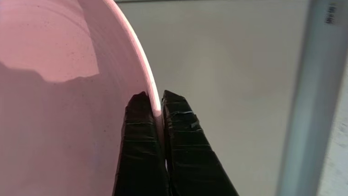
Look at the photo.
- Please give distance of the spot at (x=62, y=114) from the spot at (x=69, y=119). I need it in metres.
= 0.006
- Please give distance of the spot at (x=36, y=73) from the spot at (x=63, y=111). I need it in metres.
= 0.028
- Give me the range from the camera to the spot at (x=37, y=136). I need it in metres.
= 0.178
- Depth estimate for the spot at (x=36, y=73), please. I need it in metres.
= 0.173
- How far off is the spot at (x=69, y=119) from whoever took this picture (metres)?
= 0.171
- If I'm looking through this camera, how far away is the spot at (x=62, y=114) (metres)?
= 0.173
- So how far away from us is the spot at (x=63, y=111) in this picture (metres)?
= 0.173
